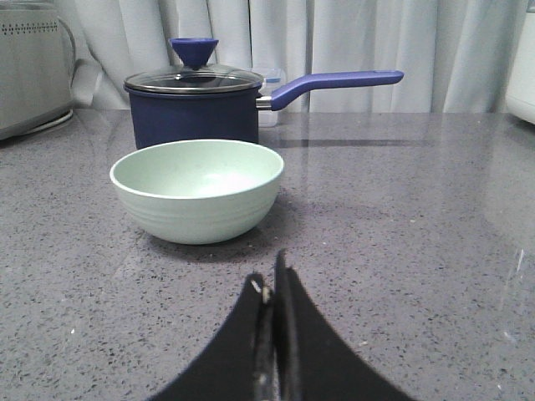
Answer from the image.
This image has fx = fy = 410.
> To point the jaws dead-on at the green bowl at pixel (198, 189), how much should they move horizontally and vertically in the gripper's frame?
left: 6.8 cm, down: 6.4 cm
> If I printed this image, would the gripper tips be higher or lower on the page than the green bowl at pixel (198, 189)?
lower
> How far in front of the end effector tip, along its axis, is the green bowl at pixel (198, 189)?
26.5 cm
